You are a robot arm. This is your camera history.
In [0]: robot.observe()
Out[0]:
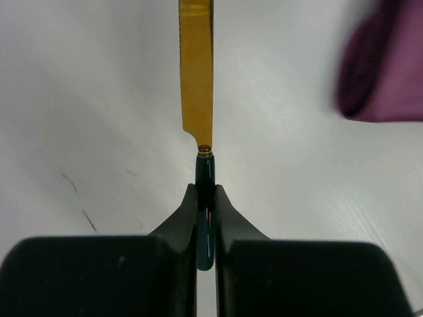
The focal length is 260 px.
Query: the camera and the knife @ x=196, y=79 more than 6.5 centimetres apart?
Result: yes
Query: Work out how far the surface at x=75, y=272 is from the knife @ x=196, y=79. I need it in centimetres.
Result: 10.3 centimetres
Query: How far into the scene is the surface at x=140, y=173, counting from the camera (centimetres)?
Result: 22.3 centimetres
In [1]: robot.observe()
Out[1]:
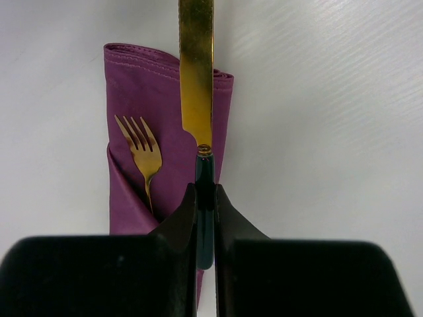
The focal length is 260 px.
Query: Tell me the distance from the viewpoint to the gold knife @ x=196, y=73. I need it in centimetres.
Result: 12.0 centimetres
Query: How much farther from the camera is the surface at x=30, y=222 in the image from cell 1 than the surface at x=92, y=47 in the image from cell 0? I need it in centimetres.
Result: 8.6 centimetres
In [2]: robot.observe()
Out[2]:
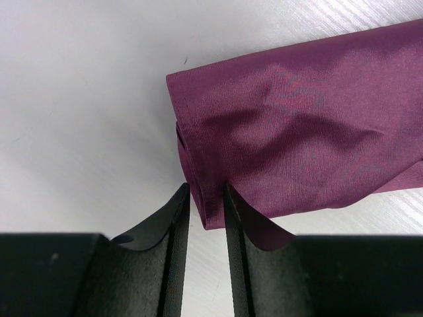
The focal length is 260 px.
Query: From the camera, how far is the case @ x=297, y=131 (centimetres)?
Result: 13.3 centimetres
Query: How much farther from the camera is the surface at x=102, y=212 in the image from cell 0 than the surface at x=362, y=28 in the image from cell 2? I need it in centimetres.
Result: 11.0 centimetres
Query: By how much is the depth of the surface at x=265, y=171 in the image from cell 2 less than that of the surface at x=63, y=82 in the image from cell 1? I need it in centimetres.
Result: 4.9 centimetres
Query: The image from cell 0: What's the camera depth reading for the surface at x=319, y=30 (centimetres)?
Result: 18.7 centimetres
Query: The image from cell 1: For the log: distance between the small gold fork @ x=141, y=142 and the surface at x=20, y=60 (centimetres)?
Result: 10.9 centimetres
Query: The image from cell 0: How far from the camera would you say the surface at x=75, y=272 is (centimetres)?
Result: 3.1 centimetres
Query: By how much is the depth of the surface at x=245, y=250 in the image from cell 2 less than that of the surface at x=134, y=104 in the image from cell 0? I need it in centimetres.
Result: 13.4 centimetres
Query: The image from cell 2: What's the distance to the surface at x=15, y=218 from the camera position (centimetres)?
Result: 17.2 centimetres
